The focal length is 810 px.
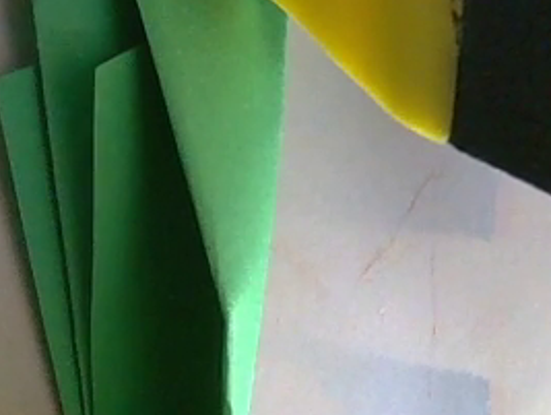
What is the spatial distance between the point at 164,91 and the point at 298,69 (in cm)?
3.9

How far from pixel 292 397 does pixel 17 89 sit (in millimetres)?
72

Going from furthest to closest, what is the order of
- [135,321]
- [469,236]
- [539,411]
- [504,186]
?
[539,411] > [504,186] > [469,236] > [135,321]

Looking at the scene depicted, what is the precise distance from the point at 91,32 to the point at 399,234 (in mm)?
94

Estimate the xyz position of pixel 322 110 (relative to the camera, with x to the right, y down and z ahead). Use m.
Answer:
(0.007, -0.015, 0.124)

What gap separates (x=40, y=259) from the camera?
0.074 meters

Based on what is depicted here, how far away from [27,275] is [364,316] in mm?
82

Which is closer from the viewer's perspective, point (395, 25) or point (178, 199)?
point (395, 25)

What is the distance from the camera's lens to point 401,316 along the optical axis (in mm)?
162

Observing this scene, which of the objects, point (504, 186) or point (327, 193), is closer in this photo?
point (327, 193)

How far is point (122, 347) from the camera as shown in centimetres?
8.3

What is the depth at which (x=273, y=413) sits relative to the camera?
120 mm

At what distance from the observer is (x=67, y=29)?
2.86 inches

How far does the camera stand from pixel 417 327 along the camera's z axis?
0.171 metres

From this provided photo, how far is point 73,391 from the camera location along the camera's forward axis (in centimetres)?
7.9

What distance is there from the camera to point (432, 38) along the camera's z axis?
0.062 m

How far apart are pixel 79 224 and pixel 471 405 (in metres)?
0.162

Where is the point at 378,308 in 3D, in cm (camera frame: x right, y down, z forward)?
(1.9, 1.9, 15.1)

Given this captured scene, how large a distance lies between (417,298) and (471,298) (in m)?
0.040

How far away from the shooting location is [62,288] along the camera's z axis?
7.7 cm

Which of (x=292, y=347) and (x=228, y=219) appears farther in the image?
(x=292, y=347)

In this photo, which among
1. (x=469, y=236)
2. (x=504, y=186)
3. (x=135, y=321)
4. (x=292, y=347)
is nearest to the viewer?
(x=135, y=321)

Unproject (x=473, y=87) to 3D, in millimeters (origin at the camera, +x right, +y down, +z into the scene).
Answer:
(15, -9, 62)
